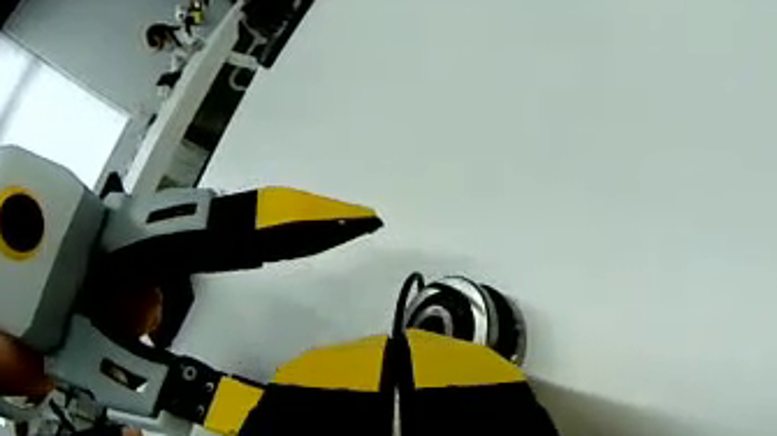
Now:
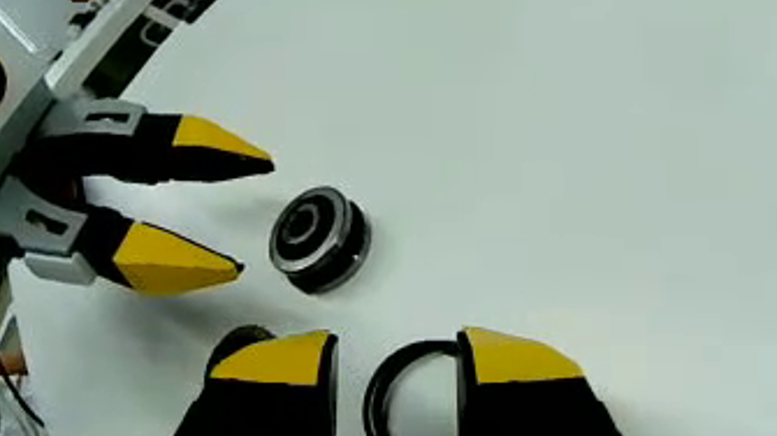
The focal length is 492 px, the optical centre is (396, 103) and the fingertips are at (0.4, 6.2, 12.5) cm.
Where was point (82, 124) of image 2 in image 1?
[145, 228]
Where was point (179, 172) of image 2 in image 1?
[275, 253]
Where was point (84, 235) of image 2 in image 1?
[167, 392]
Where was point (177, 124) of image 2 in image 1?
[255, 201]
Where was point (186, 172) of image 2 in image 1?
[283, 251]
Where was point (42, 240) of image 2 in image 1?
[122, 395]
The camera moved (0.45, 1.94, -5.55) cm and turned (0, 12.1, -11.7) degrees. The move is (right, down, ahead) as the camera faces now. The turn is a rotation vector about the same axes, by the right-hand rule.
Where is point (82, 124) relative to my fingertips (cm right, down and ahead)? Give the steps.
Same point in image 1: (145, 228)
Lens distortion: too large to triangulate
Estimated depth ≈ 19.8 cm
Right of the camera ≈ -14.8 cm
Down from the camera ≈ 1.0 cm
Offset = (right, down, depth) - fingertips = (-14.8, 1.0, 19.8) - (0.4, 6.2, 12.5) = (-15.2, -5.2, 7.3) cm
Between the fingers? no
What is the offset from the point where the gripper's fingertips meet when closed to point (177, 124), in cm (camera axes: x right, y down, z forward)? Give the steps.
Same point in image 1: (255, 201)
Lens distortion: too large to triangulate
Estimated depth ≈ 20.5 cm
Right of the camera ≈ -9.8 cm
Down from the camera ≈ 0.9 cm
Offset = (right, down, depth) - fingertips = (-9.8, 0.9, 20.5) - (0.4, 6.2, 12.5) = (-10.2, -5.3, 8.0) cm
Between the fingers? no
